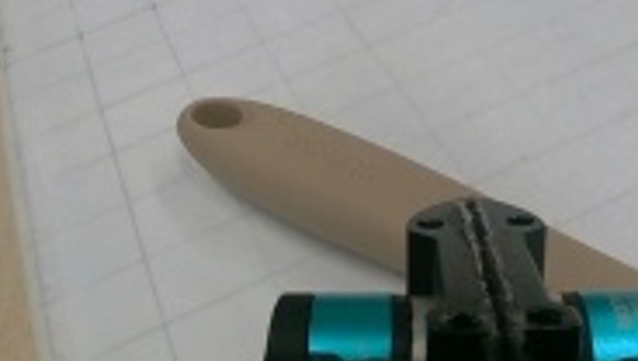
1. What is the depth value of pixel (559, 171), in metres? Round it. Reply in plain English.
In this image, the depth of pixel (559, 171) is roughly 0.16 m.
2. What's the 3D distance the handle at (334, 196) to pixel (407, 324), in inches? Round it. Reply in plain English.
In the real scene, the handle at (334, 196) and pixel (407, 324) are separated by 3 in, point to point.
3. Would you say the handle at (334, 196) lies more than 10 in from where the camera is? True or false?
false
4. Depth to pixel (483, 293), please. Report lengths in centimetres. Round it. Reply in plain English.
The distance from the camera to pixel (483, 293) is 8 cm.
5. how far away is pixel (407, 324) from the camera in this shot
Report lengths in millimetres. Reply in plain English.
Along the camera's viewing axis, pixel (407, 324) is 76 mm out.
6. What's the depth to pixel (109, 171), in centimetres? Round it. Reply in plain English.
The camera sees pixel (109, 171) at a depth of 19 cm.
